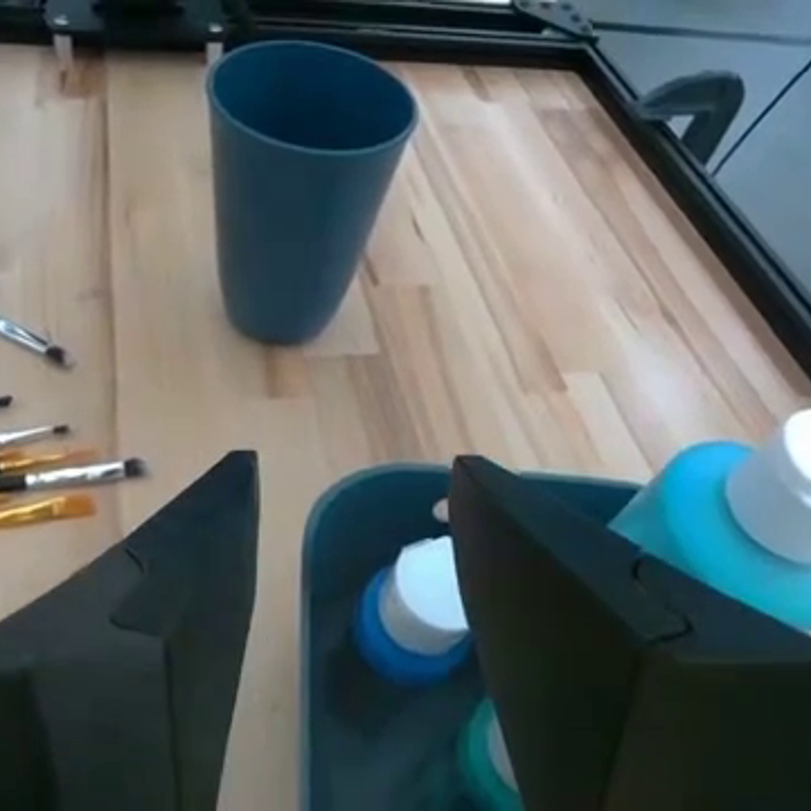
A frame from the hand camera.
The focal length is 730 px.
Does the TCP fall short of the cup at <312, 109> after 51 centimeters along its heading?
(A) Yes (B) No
(B) No
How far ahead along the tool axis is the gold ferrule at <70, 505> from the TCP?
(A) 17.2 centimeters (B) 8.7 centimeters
(A) 17.2 centimeters
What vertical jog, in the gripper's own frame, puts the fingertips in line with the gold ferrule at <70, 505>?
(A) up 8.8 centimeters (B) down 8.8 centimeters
(B) down 8.8 centimeters
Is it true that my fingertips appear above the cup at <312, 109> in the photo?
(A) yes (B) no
(B) no
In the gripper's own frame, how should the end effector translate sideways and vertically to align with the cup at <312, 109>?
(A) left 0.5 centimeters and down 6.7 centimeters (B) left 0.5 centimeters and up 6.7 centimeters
(B) left 0.5 centimeters and up 6.7 centimeters
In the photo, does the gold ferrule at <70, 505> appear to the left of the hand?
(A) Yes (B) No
(A) Yes
